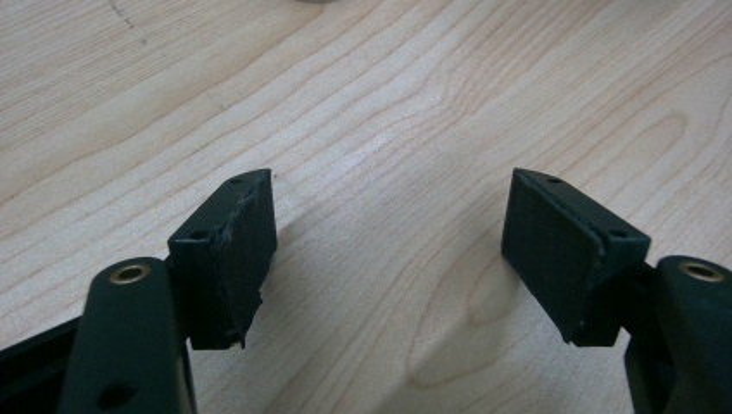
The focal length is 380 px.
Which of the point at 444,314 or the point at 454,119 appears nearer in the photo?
the point at 444,314

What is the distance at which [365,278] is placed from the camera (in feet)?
0.33

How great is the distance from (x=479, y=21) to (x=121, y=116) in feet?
0.44

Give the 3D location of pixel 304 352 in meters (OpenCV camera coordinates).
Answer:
(-0.015, 0.036, 0.092)

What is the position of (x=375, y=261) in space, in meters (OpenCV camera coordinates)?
(0.003, 0.015, 0.103)

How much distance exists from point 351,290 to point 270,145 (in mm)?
53

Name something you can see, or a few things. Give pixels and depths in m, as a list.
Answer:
- table [389,104]: 0.127 m

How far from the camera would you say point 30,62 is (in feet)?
0.44

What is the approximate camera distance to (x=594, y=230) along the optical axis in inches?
2.61

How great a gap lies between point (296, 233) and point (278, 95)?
0.05 metres

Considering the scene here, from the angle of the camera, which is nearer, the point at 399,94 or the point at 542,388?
the point at 542,388

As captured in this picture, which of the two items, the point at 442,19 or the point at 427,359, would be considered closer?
the point at 427,359

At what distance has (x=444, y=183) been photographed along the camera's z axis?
114 mm

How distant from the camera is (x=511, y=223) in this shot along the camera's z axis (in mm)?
92

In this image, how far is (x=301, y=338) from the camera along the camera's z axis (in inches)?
3.70

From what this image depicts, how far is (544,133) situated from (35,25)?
0.19 metres

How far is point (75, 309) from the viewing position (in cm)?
9.6

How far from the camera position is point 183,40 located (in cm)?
13.9
